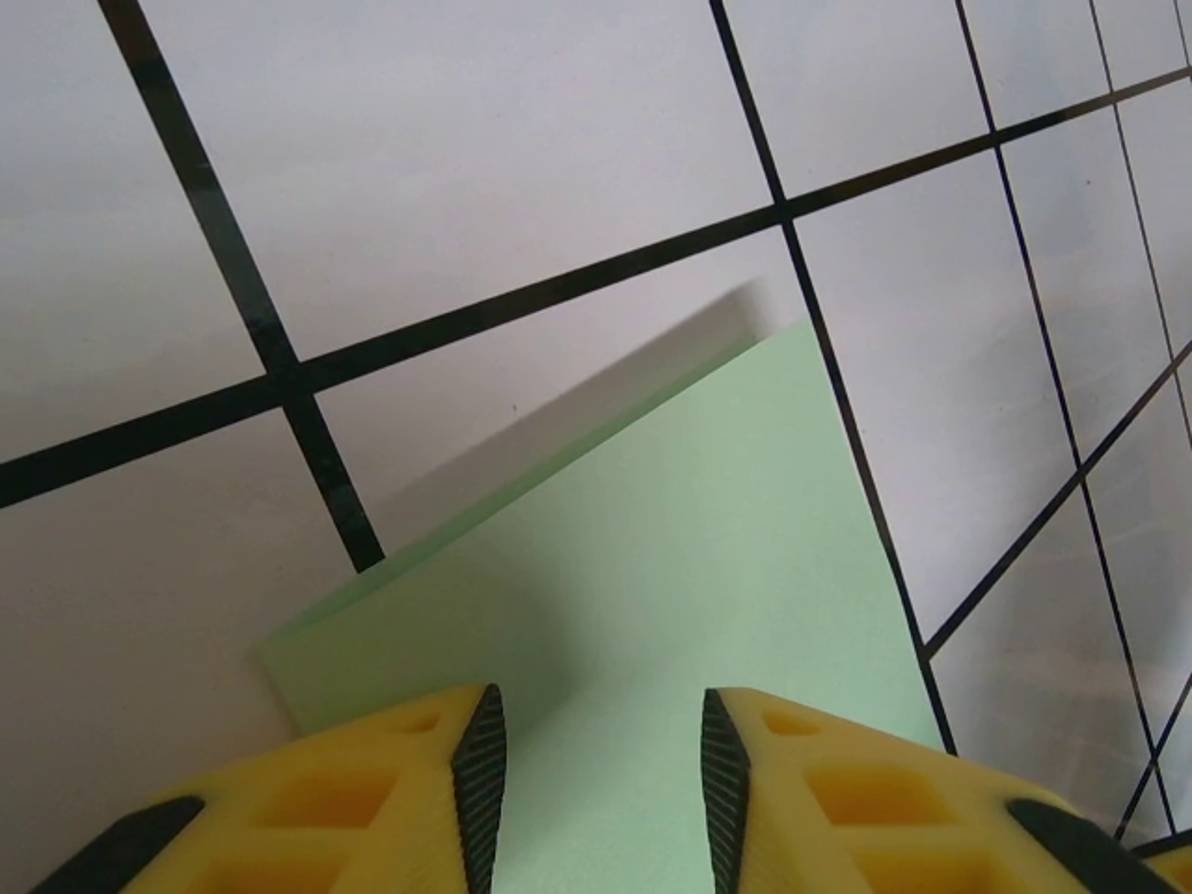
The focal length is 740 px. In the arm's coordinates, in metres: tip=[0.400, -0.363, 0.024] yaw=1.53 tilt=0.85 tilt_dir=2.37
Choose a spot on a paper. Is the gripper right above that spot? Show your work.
Paper: at (701, 554)
Spot straight below the gripper: (547, 702)
Offset right in the picture ≈ 0.030 m
Offset up in the picture ≈ 0.021 m
Picture right, in the arm's axes = (cos(yaw), sin(yaw)) = (cos(1.53), sin(1.53)) = (0.041, 0.999)
Picture up, in the arm's axes = (-sin(yaw), cos(yaw)) = (-0.999, 0.041)
Move = offset right × picture right + offset up × picture up = 0.030 × (0.041, 0.999) + 0.021 × (-0.999, 0.041) = (-0.020, 0.031) m
Target = tip + move = (0.400, -0.363) + (-0.020, 0.031) = (0.380, -0.332) m
Length of the move = √((-0.020)² + 0.031²) = 0.037 m
Lined up (within 0.02 m)? 0.037 ≥ 0.02, so no
